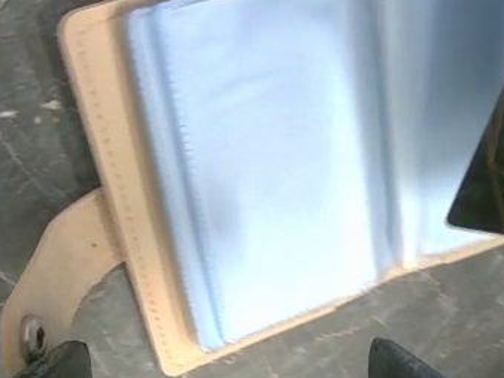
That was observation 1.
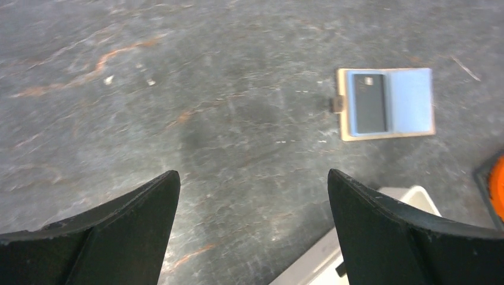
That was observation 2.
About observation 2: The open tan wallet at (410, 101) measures 102 millimetres across.
